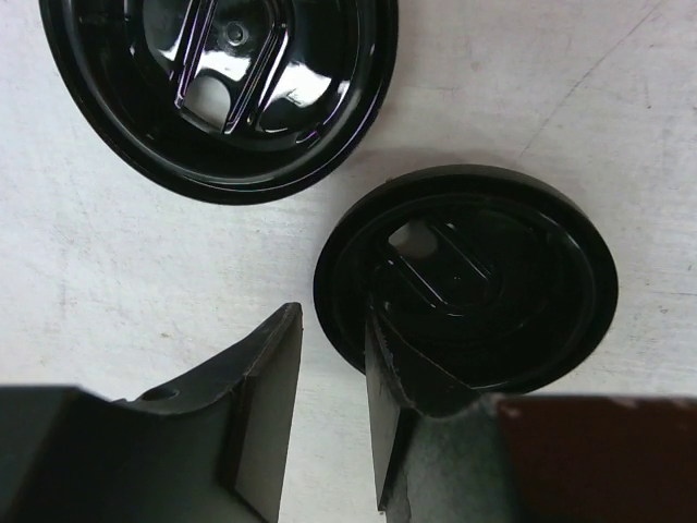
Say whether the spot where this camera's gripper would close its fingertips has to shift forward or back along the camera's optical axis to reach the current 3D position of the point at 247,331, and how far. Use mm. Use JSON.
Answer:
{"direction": "forward", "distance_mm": 32}

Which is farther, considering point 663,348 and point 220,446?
point 663,348

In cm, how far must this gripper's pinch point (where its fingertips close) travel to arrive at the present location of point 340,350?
1.3

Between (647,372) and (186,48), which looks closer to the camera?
(186,48)

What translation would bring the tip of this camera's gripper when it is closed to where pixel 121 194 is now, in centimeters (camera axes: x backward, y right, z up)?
(-0.9, -7.9, 4.4)

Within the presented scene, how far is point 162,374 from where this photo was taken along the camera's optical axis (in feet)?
0.66

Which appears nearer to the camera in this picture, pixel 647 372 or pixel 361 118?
pixel 361 118

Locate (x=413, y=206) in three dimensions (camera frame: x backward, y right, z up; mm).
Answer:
(-121, 19, 17)

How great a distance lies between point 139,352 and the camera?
196 mm

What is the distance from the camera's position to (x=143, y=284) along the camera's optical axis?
17.7 cm

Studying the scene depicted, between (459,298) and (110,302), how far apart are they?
5.75 inches

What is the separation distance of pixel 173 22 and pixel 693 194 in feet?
0.53

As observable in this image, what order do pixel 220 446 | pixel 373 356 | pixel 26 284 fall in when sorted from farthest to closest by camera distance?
1. pixel 26 284
2. pixel 373 356
3. pixel 220 446

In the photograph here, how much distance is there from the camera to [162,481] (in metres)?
0.05

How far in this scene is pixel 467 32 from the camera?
4.62 inches

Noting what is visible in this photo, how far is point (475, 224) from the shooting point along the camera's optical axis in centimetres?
13.6

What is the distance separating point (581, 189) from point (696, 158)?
0.103ft

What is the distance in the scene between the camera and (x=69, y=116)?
146 millimetres

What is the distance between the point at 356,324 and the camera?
0.15 m

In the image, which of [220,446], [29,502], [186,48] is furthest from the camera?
[186,48]

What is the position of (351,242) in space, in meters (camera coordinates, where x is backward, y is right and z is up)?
(-0.129, 0.001, 0.007)

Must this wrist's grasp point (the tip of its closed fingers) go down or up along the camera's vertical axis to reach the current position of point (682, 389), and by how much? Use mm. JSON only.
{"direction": "down", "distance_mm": 30}

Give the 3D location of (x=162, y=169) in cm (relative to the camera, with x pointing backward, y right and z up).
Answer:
(-12.2, -5.3, 2.8)

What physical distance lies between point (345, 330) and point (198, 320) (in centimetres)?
7.2

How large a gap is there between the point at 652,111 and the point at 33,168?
0.21m

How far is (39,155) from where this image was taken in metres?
0.15

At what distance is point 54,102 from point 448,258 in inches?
5.66
